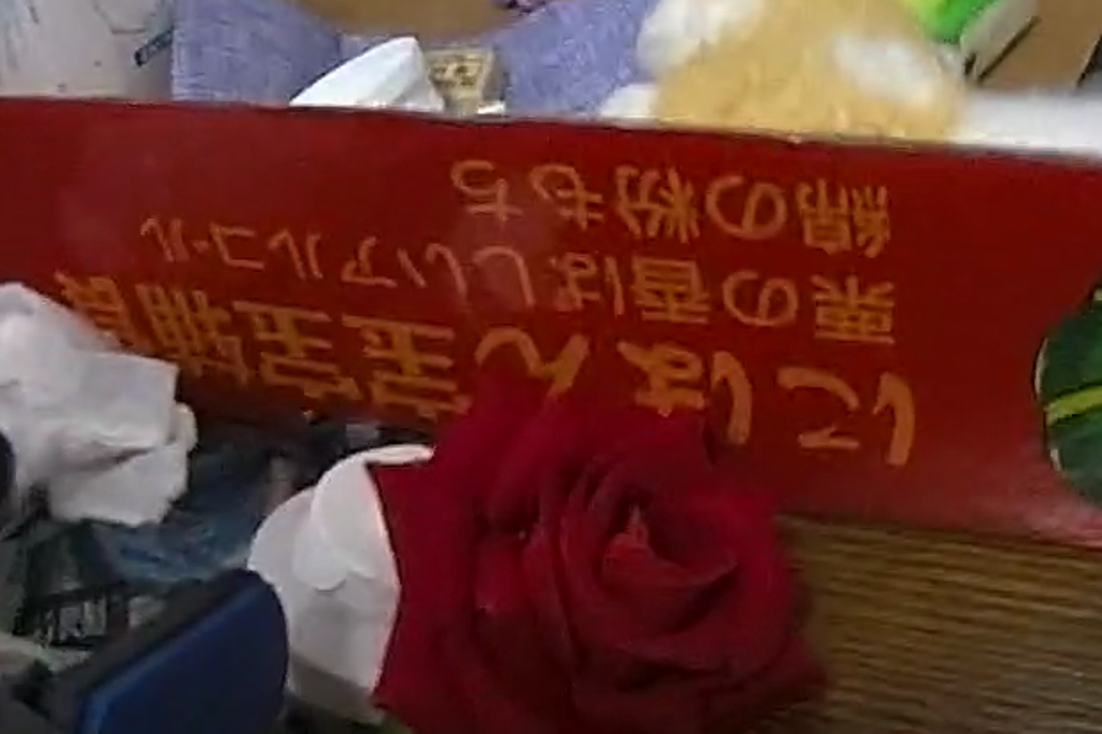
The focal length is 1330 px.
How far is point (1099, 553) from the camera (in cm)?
18.7
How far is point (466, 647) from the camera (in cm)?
14.9
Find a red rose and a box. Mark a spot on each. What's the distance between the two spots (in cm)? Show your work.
Red rose: pixel (603, 601), depth ≈ 14.7 cm
Box: pixel (928, 336), depth ≈ 16.7 cm
Gap across the image ≈ 4.9 cm
Depth gap = 16.7 − 14.7 = 2.0 cm
Distance = √(gap across the image² + depth gap²) = √(4.9² + 2.0²) = 5.3 cm
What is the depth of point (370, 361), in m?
0.20
